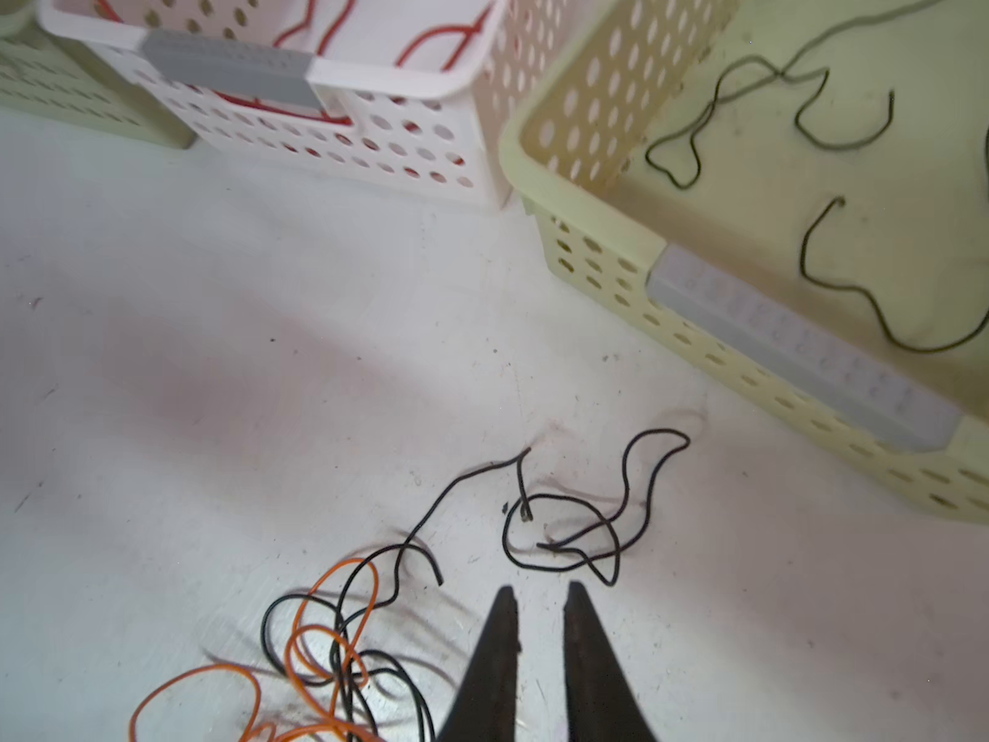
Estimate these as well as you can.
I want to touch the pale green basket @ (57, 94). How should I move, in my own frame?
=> Left 10.6 inches, up 4.4 inches and forward 8.7 inches
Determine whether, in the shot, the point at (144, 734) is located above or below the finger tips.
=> Below
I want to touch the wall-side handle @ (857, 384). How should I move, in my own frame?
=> Right 3.2 inches, up 1.5 inches and forward 1.1 inches
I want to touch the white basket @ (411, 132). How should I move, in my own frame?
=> Left 2.0 inches, up 3.6 inches and forward 5.5 inches
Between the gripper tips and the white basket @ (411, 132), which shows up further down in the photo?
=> The gripper tips
